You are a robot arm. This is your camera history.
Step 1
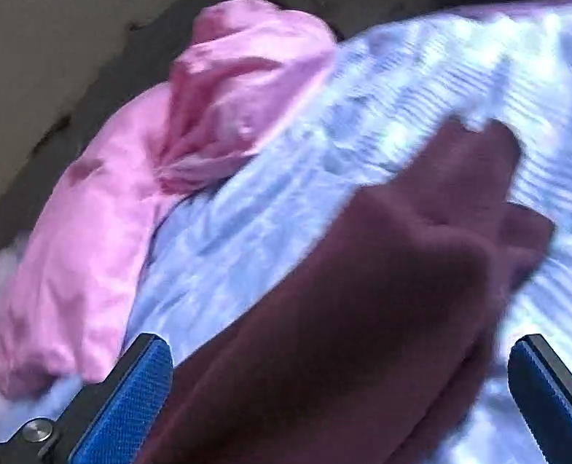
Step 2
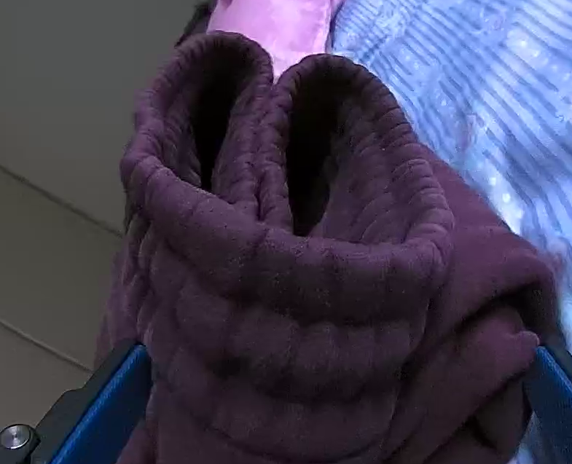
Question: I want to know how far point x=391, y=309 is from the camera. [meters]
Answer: 0.090

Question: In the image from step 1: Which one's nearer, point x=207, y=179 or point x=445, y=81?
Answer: point x=445, y=81

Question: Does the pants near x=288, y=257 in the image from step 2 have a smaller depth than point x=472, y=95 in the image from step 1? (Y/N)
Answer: Y

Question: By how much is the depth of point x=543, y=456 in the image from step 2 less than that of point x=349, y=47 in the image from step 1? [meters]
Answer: 0.606

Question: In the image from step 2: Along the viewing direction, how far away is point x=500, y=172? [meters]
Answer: 0.149

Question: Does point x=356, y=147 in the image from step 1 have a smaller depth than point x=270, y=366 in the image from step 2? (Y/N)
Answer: N

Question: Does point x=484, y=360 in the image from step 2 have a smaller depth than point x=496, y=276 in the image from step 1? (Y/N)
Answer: Y

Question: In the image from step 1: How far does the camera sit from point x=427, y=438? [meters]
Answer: 0.172

